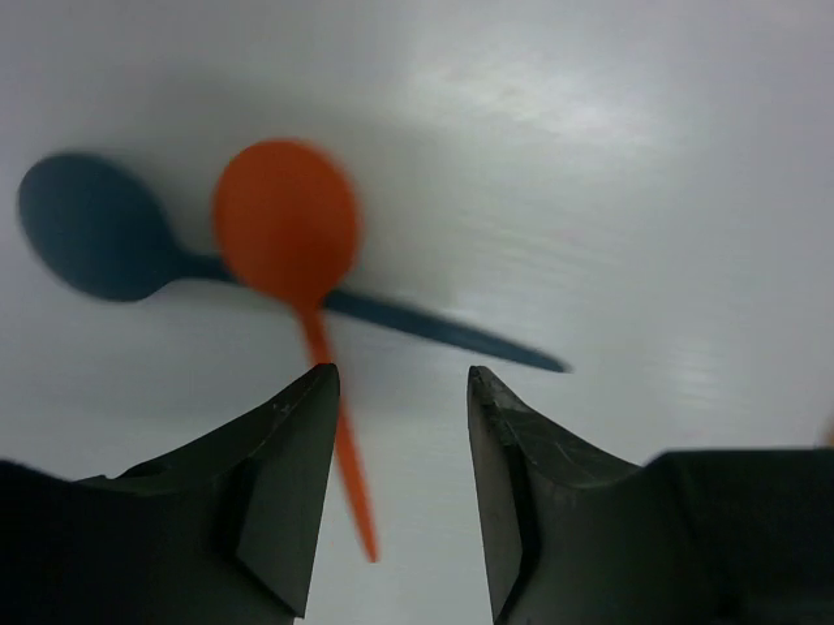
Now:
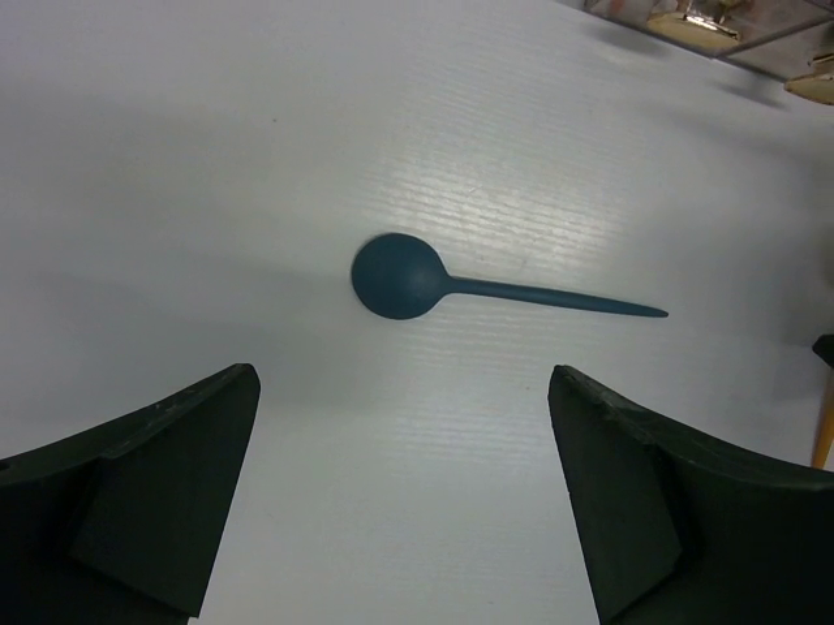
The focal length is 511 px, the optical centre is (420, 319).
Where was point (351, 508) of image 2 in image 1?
hidden
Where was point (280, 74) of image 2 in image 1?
out of view
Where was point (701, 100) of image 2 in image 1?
out of view
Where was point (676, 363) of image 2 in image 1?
[586, 381]
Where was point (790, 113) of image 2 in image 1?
out of view
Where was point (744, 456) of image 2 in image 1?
on the gripper
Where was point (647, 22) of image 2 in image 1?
out of view
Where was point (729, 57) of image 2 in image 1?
out of view
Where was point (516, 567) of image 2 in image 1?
[341, 597]
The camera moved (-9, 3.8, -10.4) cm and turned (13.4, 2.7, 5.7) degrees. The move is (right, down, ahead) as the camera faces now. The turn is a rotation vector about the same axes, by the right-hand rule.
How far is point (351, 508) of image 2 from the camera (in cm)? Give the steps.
Same point in image 1: hidden, so can't triangulate
Depth by eye: about 27.5 cm
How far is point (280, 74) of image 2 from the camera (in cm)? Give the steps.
Same point in image 1: out of view, so can't triangulate
Depth by eye: about 22.2 cm
